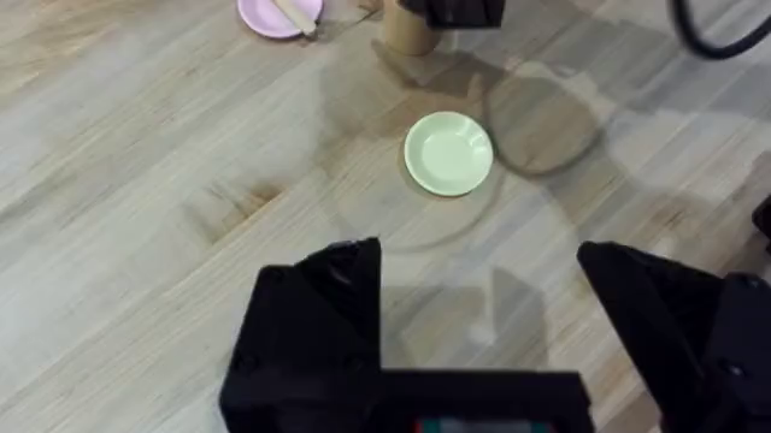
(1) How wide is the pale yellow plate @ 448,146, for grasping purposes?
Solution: Around 7.8 centimetres, I'd say.
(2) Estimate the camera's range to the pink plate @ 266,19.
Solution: It's 42.0 centimetres away.
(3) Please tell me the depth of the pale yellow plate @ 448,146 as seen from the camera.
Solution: It's about 40.0 centimetres away.
